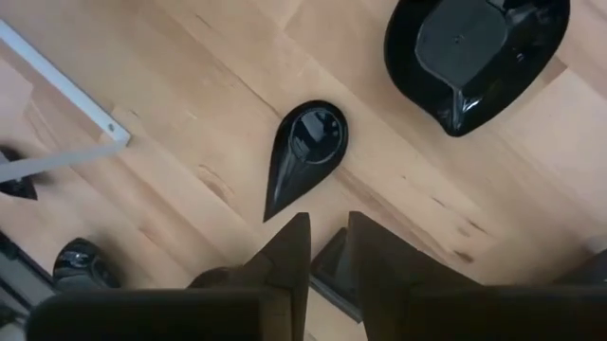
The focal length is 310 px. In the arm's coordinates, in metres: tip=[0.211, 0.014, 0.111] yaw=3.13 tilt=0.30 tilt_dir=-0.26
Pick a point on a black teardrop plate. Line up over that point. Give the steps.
Black teardrop plate: at (305, 151)
Going straight down, the gripper lands at: (366, 151)
Gap right in the image ≈ -0.042 m
Gap up in the image ≈ 0.001 m
Image right, in the arm's axes = (cos(yaw), sin(yaw)) = (cos(3.13), sin(3.13)) = (-1.000, 0.012)
Image up, in the arm's axes = (-sin(yaw), cos(yaw)) = (-0.012, -1.000)
Move = gap right × image right + gap up × image up = -0.042 × (-1.000, 0.012) + 0.001 × (-0.012, -1.000) = (0.042, -0.002) m
Target = tip + move = (0.211, 0.014) + (0.042, -0.002) = (0.253, 0.012) m
Distance to move = √(0.042² + (-0.002)²) = 0.042 m
Lined up before the move (within 0.02 m)? 0.042 ≥ 0.02, so no
